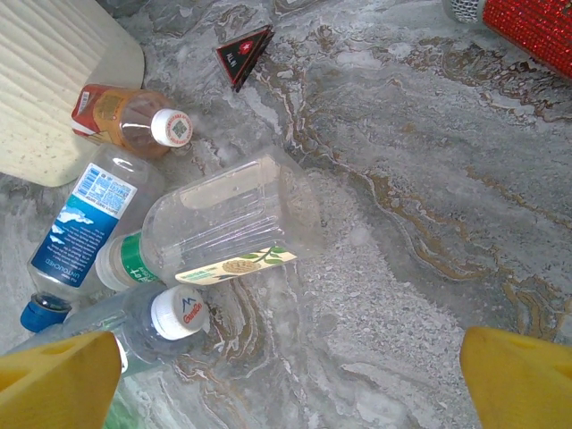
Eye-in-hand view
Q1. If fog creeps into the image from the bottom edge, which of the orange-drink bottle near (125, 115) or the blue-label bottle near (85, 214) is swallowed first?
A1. the blue-label bottle

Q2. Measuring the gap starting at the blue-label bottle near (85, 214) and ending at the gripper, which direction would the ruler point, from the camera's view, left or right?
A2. right

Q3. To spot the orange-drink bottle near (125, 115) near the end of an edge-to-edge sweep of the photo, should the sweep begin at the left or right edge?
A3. right

